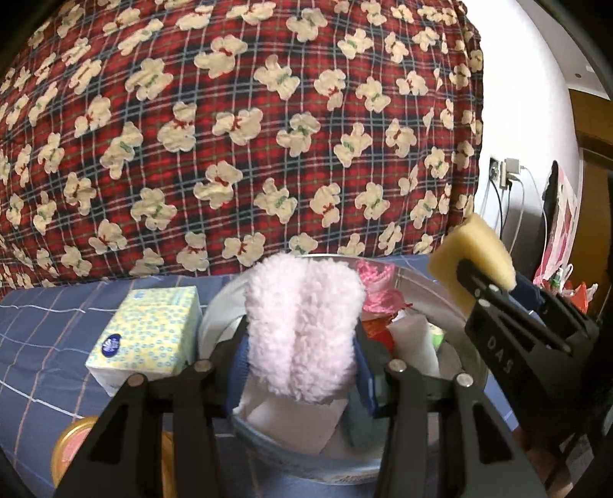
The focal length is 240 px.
Input: How far away does the spot at pixel (350, 439) sit from the point where this was shot (cm)?
Output: From the lens, the spot at pixel (350, 439) is about 13.3 cm away.
Input: How far away does the spot at pixel (308, 219) sit from the point where this was shot (cm)?
Output: From the lens, the spot at pixel (308, 219) is about 41.1 cm away.
Input: How far away does the spot at pixel (452, 161) sit from the point where this was shot (cm)?
Output: From the lens, the spot at pixel (452, 161) is about 44.7 cm away.
Input: How far away does the spot at pixel (181, 282) sit from the point where this was shot (cm)?
Output: From the lens, the spot at pixel (181, 282) is about 35.2 cm away.
Input: How far away does the spot at pixel (425, 408) sit from the point where this was shot (cm)?
Output: From the lens, the spot at pixel (425, 408) is about 5.3 cm away.
Input: How far away does the spot at pixel (335, 248) sit from the point where this was shot (cm)?
Output: From the lens, the spot at pixel (335, 248) is about 45.3 cm away.
Input: Any idea how far the spot at pixel (425, 408) is from the spot at pixel (394, 238) (cm)?
Output: The distance separating the spot at pixel (425, 408) and the spot at pixel (394, 238) is roughly 47.4 cm.
Input: What is the distance between the spot at pixel (350, 439) and the spot at pixel (181, 282), measured point to point (cm)?
Output: Measured in 3D, the distance from the spot at pixel (350, 439) to the spot at pixel (181, 282) is 33.4 cm.
